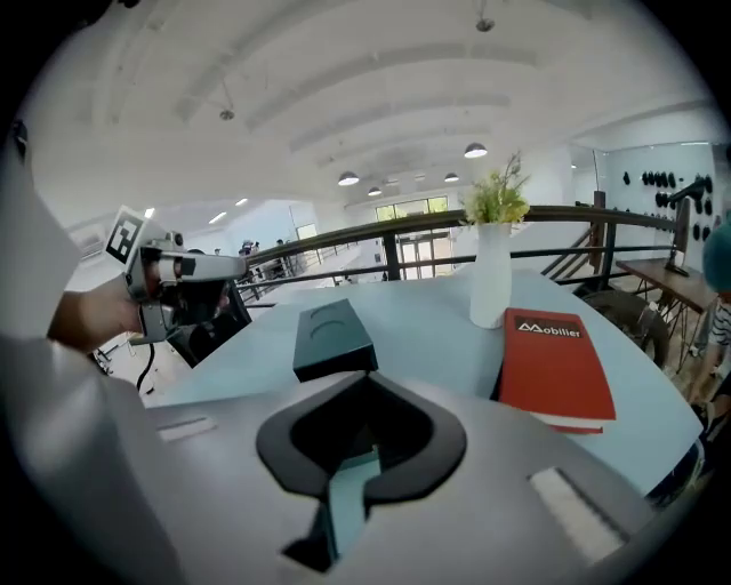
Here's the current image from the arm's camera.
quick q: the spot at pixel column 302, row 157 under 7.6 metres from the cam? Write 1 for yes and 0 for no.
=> 1
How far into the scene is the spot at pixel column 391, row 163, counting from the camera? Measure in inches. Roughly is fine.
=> 212 inches
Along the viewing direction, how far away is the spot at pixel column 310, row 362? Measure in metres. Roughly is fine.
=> 0.28 metres
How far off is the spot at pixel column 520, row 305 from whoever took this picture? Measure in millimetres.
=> 405 millimetres
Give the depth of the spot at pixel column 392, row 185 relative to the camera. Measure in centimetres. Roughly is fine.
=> 626 centimetres
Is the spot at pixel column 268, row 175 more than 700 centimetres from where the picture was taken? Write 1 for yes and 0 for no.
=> 0
